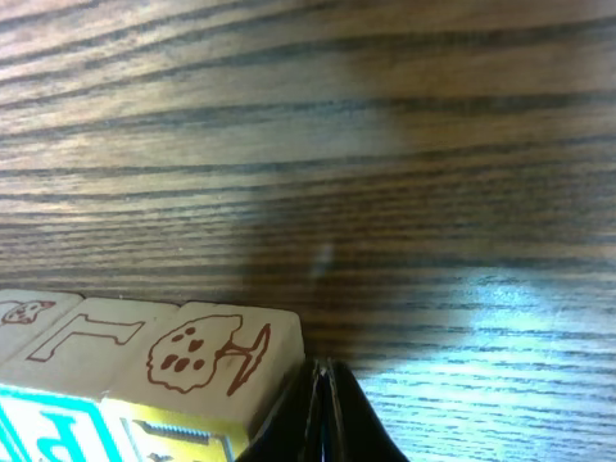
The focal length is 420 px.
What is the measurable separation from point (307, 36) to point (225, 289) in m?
0.057

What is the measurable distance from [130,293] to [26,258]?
1.22 inches

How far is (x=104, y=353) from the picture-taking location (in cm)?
8.9

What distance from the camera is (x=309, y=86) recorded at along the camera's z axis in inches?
2.78

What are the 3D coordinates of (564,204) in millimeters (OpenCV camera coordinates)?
(43, -4, 68)

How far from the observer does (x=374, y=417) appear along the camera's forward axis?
6.6cm

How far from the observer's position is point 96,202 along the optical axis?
0.095 metres

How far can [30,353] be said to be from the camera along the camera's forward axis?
0.303ft

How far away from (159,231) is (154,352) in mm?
26

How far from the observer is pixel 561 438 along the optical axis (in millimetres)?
90

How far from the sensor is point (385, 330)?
3.54 inches

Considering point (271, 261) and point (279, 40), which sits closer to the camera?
point (279, 40)

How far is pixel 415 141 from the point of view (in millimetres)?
70

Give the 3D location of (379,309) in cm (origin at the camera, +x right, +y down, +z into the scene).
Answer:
(1.5, 1.7, 8.8)

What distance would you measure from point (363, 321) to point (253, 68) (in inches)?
2.18

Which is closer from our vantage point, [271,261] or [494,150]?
[494,150]

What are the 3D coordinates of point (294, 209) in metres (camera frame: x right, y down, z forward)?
(-0.003, -0.004, 0.082)

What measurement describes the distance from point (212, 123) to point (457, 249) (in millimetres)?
52

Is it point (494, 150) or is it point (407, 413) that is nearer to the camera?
point (494, 150)

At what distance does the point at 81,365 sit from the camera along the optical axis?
8.7cm

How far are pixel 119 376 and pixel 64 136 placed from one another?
0.051 m

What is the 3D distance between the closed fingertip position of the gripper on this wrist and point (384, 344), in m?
0.017

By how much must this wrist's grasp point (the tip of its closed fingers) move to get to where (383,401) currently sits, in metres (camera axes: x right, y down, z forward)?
(0.015, 0.007, 0.005)

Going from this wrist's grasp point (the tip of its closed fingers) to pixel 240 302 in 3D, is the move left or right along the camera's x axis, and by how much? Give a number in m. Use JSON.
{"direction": "left", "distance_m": 0.018}
